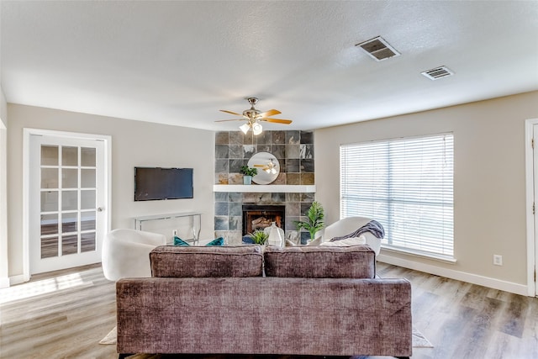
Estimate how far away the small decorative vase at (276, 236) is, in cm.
325.8
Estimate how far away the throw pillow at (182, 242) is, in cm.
248.1
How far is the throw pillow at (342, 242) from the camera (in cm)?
231.1
